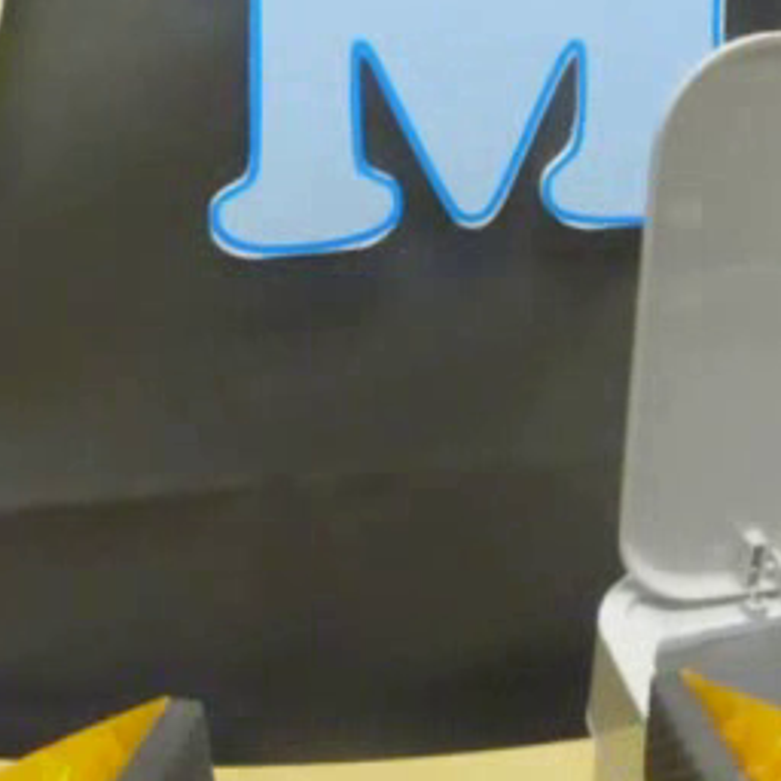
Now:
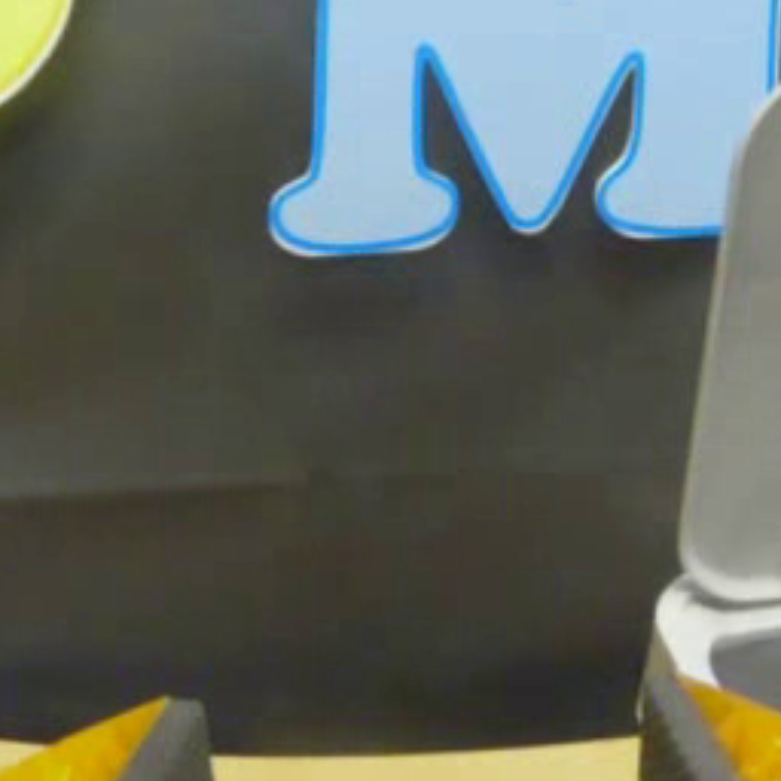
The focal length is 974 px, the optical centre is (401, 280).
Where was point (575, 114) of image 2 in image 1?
[516, 105]
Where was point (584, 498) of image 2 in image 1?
[548, 495]
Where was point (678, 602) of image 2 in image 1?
[622, 604]
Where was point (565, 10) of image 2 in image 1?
[503, 0]
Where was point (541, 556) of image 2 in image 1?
[507, 555]
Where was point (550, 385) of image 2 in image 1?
[503, 381]
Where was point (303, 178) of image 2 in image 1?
[241, 179]
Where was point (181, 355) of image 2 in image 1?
[126, 362]
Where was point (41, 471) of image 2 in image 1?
out of view
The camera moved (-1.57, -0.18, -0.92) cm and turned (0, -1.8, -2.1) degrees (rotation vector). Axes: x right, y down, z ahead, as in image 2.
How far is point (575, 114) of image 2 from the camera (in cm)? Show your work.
In image 1: (516, 105)
Lens distortion: too large to triangulate
Depth ≈ 62.8 cm
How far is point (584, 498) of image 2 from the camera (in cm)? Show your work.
In image 1: (548, 495)
Lens distortion: too large to triangulate
Depth ≈ 67.7 cm
